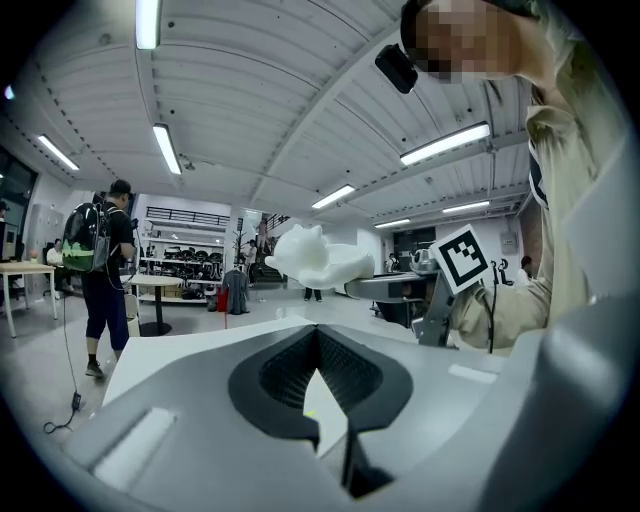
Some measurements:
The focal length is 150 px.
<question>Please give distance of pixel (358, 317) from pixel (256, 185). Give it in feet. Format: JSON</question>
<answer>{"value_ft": 12.2}</answer>
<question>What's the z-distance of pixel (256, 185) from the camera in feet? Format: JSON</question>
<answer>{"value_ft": 10.4}</answer>
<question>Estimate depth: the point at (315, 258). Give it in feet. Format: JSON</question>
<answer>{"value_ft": 0.6}</answer>
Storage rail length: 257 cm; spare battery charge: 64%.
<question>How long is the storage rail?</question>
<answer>The storage rail is 257 cm long.</answer>
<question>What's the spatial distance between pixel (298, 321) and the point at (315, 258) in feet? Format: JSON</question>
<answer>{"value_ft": 2.2}</answer>
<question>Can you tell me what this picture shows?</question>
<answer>It's a wide-angle view over a gripper in a bright white workshop-like room, with a person in a light jacket close by on the right, a white sculpted object in the middle, and someone wearing a backpack standing on the left.</answer>
